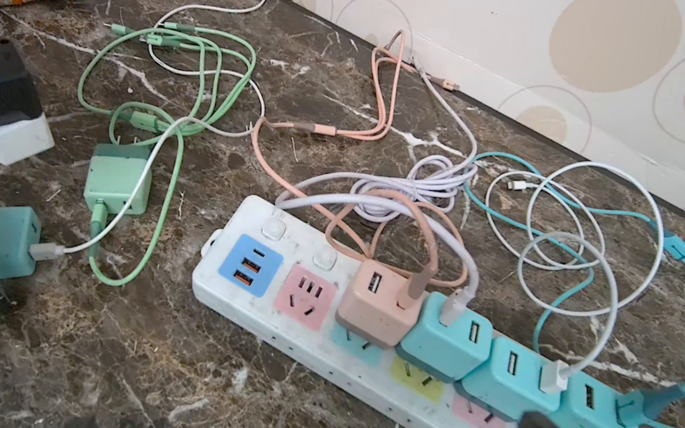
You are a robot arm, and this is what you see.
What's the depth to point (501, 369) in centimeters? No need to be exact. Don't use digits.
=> Twenty-four centimetres.
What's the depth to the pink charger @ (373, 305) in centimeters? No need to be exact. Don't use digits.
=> Twenty-four centimetres.
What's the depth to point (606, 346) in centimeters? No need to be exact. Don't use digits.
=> Thirty-six centimetres.
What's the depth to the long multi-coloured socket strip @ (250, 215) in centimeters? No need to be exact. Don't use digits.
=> Thirty centimetres.
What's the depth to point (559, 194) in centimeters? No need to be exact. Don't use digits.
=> Forty-three centimetres.
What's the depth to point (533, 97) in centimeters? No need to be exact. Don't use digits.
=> Forty-nine centimetres.
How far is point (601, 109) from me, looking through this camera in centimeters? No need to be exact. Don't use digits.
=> Forty-seven centimetres.
